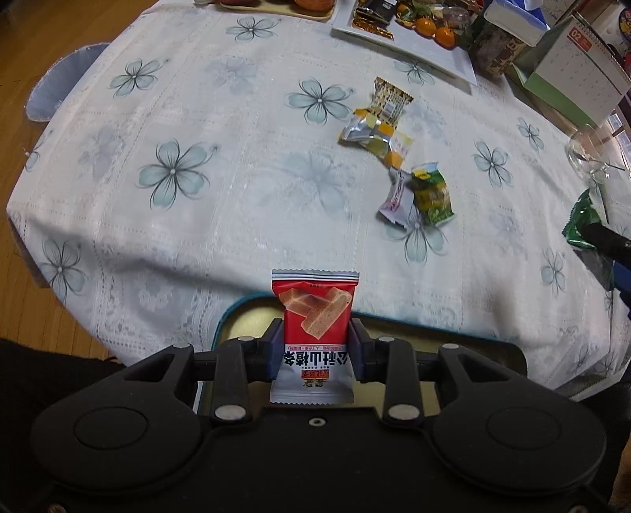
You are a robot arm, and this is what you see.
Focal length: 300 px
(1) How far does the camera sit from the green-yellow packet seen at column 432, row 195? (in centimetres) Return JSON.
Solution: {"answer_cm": 27.5}
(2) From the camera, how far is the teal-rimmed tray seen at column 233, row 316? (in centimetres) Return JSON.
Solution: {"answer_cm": 20.9}
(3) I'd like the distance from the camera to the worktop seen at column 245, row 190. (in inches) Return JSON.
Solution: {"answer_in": 10.3}
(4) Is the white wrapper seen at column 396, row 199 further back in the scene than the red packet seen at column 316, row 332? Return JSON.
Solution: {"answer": true}
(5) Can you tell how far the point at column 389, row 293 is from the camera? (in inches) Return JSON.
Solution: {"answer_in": 10.4}
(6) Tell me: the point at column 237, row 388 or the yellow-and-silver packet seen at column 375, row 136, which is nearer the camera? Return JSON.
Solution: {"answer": "point at column 237, row 388"}
